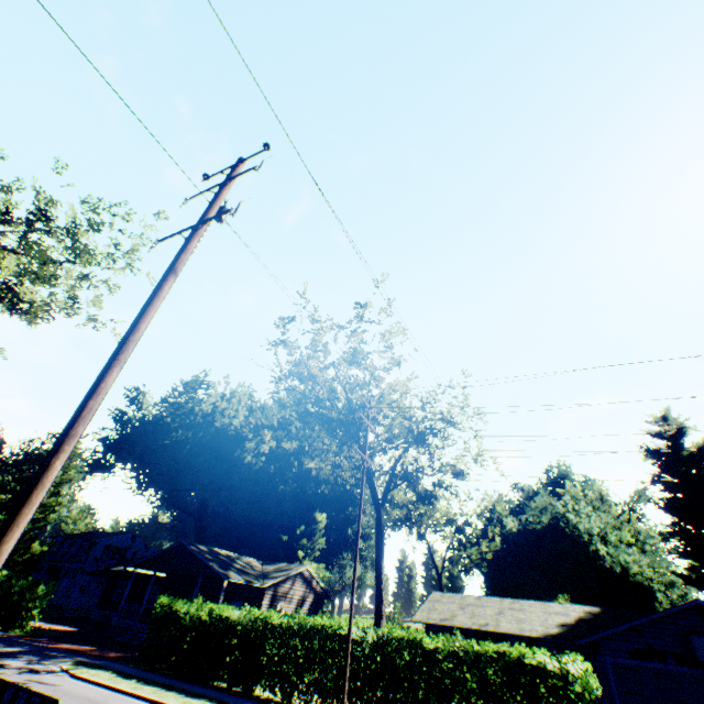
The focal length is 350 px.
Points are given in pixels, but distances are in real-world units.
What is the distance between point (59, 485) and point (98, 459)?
19266 millimetres

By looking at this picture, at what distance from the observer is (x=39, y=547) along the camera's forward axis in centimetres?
3638

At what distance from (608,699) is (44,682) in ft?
80.1

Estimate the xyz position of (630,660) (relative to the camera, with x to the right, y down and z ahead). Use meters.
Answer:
(13.67, 15.12, 17.25)

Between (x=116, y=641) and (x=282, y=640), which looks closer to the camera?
(x=282, y=640)

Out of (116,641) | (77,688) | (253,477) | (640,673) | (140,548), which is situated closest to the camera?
(77,688)

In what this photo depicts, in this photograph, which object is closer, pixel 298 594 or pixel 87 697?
pixel 87 697

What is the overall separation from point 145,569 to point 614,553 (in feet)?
164

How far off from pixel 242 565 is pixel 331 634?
18829mm

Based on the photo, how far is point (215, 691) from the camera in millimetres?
14680

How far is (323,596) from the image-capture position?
3622 cm

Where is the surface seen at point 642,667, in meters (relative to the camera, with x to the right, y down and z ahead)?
(14.05, 15.22, 17.00)

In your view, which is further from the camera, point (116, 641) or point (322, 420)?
point (322, 420)

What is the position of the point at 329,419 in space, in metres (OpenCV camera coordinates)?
(-2.27, 6.81, 35.44)

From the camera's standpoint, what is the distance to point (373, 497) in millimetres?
30172

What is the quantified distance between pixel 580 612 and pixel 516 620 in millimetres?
5151

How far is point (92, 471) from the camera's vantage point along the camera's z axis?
185 feet

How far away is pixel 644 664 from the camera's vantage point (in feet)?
55.8

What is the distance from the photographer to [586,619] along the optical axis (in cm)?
2380

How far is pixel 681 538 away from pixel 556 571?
16605mm

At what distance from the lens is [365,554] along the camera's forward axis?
63.5 meters

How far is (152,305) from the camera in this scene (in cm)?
584

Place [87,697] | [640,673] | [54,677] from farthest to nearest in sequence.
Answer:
[640,673], [54,677], [87,697]
